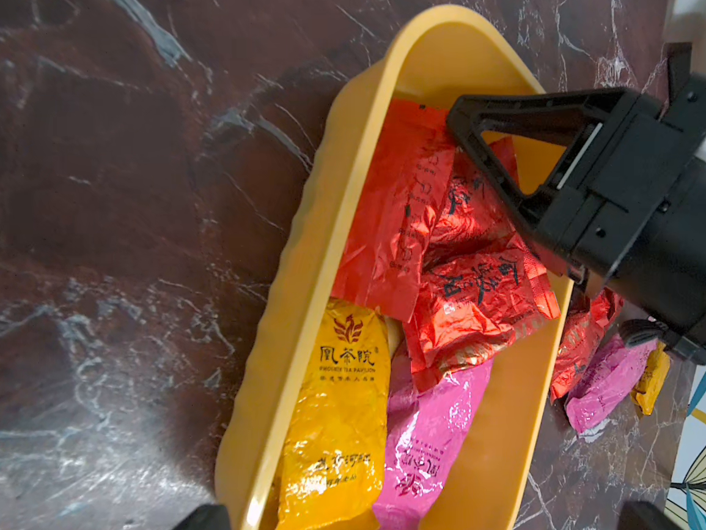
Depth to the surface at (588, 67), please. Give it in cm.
34.4 centimetres.
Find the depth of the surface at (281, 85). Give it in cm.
19.7 centimetres.
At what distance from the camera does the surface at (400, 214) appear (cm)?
18.3 centimetres.
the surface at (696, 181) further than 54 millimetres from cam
Yes.
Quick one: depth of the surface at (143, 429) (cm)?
17.6 centimetres.
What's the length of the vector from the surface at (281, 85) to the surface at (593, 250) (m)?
0.149 metres.
